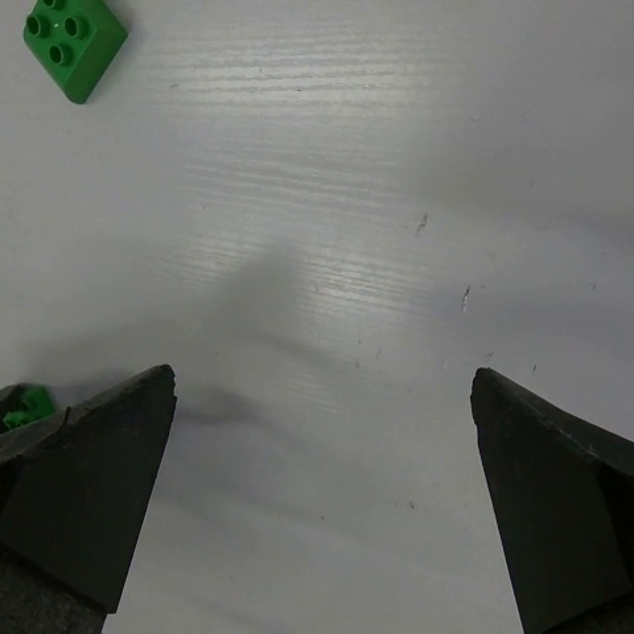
**Sighting down the gripper, is the green brick located at (74, 36) within 5 centimetres of that line? True or false?**
False

**Determine the axial distance between the fingertips and the green brick located at (74, 36).**
That'd be 15.6 centimetres.

